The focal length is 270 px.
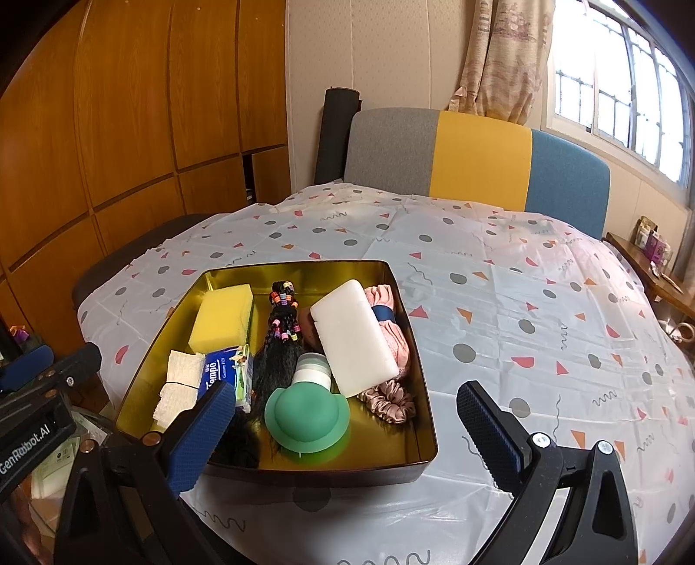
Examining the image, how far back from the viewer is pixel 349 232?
22.97 inches

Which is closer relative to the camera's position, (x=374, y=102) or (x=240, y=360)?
(x=240, y=360)

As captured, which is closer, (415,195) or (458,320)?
(458,320)

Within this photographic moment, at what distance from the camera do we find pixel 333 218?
64.7 centimetres

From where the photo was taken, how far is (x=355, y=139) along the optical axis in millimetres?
1006

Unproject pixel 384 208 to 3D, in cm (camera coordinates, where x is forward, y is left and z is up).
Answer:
(68.3, -10.4, 25.6)

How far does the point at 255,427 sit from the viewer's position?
0.225 metres

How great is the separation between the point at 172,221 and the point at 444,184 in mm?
1034

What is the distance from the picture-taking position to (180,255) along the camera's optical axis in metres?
0.541

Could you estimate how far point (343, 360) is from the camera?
0.241 meters

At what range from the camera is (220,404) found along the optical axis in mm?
90

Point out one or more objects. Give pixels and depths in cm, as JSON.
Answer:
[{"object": "yellow sponge", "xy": [224, 317], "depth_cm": 30.7}, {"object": "gold tin", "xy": [304, 266], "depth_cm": 37.6}, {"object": "cream rolled cloth", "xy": [178, 387], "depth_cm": 22.9}, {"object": "white foam block", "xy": [354, 339], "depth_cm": 23.9}, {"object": "satin scrunchie", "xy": [389, 400], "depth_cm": 24.4}, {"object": "blue tissue pack", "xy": [226, 374], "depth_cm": 24.3}]

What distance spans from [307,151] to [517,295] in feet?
4.687

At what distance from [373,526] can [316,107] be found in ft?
5.430

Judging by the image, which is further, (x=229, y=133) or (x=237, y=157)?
(x=237, y=157)

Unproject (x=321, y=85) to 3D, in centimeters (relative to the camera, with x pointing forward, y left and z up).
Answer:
(110.1, 13.5, 119.6)

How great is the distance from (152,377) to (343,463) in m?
0.221

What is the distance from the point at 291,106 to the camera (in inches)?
48.80
